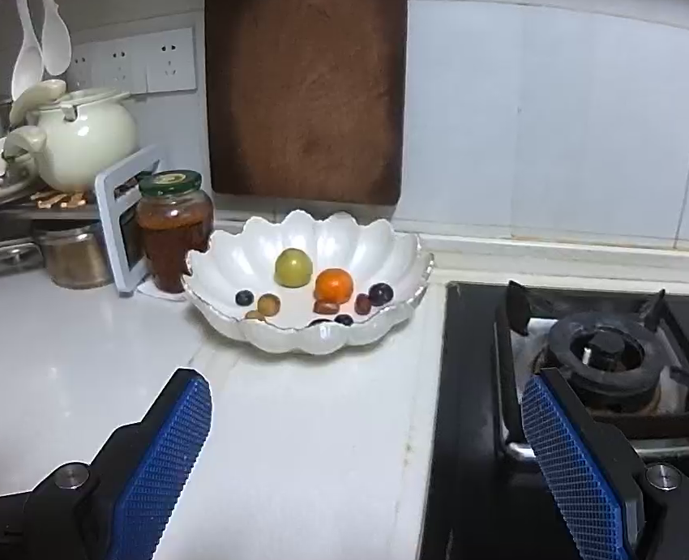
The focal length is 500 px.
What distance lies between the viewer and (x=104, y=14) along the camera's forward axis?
626 millimetres

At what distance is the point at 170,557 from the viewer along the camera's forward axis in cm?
30.1

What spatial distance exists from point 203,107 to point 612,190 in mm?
582

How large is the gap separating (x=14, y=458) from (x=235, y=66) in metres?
0.53

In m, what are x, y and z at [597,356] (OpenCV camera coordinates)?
(0.231, 0.074, 0.416)

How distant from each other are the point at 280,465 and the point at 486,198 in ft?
1.44

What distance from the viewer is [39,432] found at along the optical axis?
39.7 cm

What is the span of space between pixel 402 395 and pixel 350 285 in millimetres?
165

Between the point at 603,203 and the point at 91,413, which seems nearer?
the point at 91,413

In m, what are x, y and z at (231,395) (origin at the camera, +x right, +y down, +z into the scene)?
(-0.108, 0.111, 0.465)

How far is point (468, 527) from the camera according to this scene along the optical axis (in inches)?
12.51

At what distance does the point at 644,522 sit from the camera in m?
0.07

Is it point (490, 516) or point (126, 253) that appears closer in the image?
point (490, 516)

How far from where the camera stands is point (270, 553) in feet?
1.02

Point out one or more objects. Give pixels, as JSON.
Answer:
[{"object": "black gas hob", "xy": [644, 408]}]

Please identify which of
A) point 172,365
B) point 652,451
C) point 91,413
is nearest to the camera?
point 652,451

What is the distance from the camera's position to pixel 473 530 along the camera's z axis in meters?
0.32

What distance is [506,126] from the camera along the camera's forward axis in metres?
0.59
